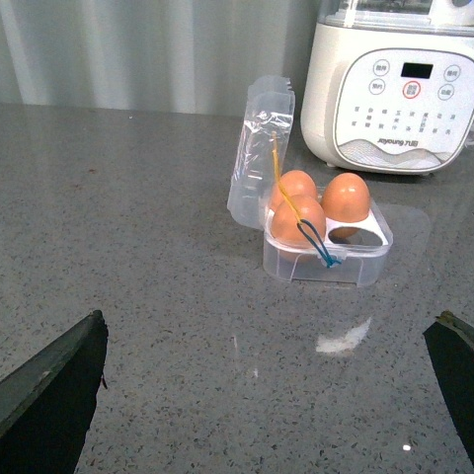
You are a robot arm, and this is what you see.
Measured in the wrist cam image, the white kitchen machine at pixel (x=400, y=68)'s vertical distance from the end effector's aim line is 2 cm up.
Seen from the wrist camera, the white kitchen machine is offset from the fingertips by 17 cm right.
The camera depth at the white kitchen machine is 42 cm.
